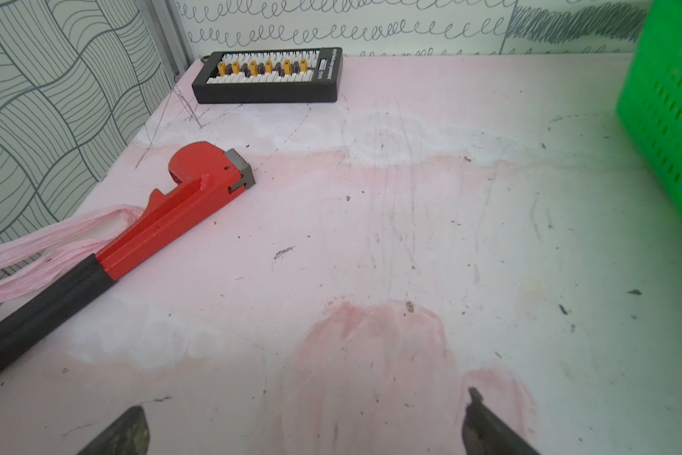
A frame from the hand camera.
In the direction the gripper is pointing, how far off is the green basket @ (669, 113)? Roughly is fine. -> 14 centimetres
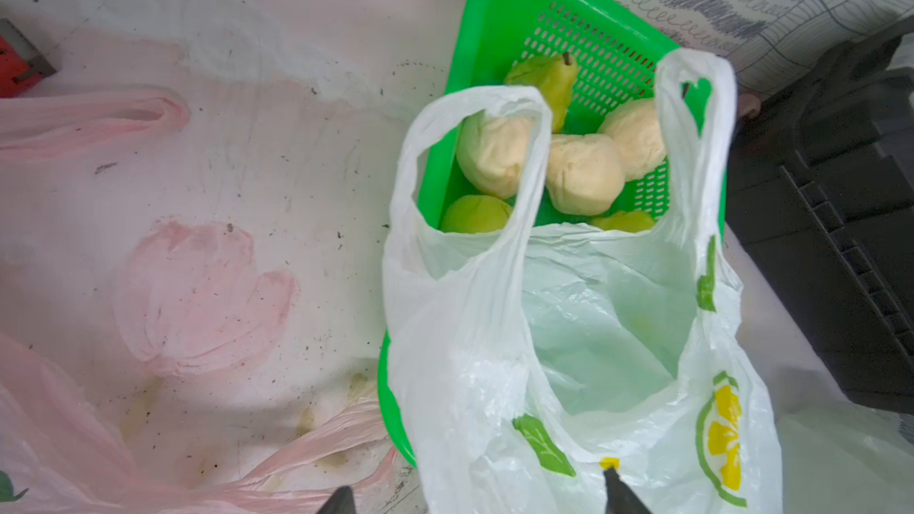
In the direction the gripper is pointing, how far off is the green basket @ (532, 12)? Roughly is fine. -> 33 centimetres
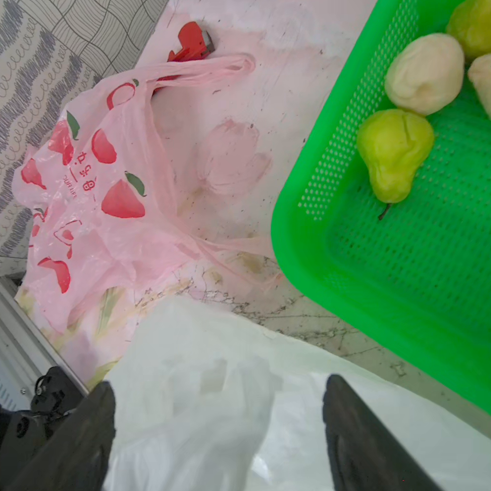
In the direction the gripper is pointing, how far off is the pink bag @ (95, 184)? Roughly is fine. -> 31 centimetres
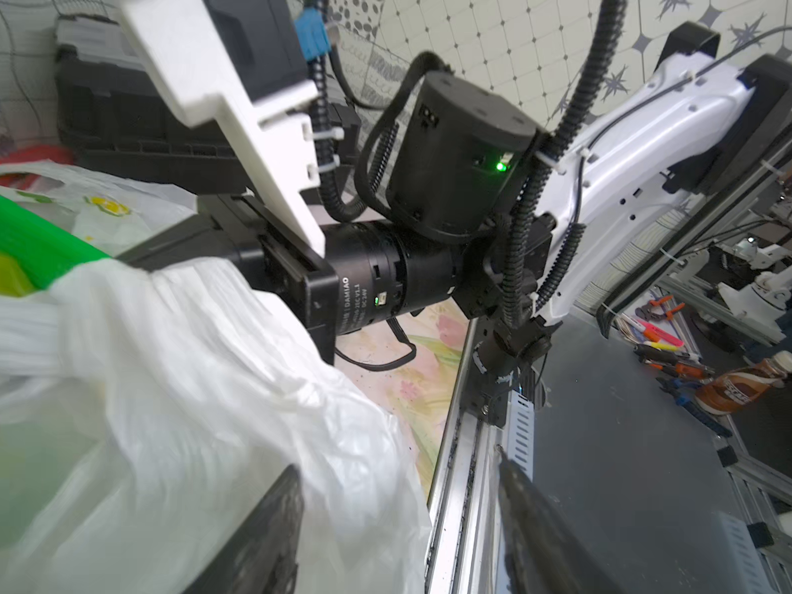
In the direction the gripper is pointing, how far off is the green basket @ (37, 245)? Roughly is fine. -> 25 centimetres
